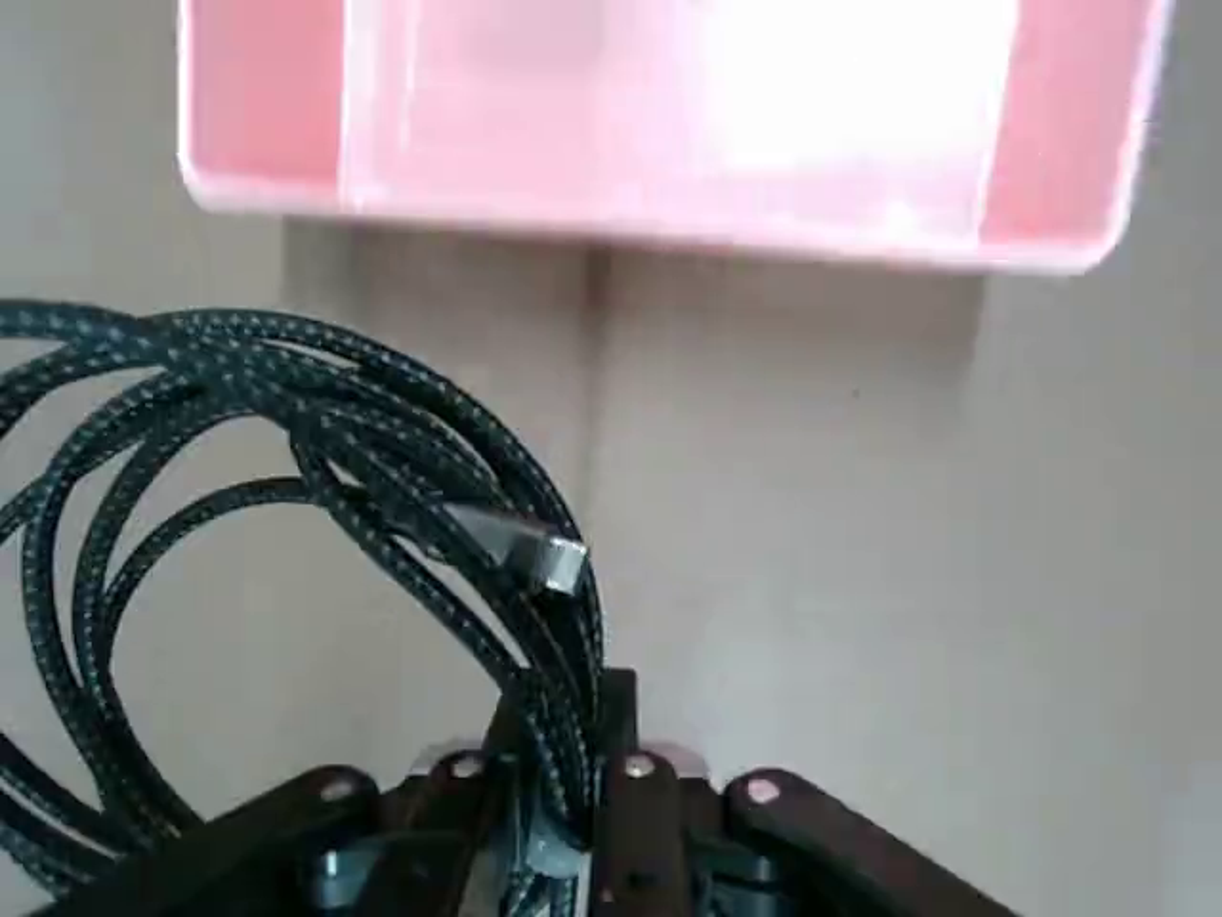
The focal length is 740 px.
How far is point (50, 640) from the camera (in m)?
0.15
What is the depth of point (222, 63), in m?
0.28
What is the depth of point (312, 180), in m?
0.34
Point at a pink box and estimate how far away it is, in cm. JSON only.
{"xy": [930, 132], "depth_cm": 32.6}
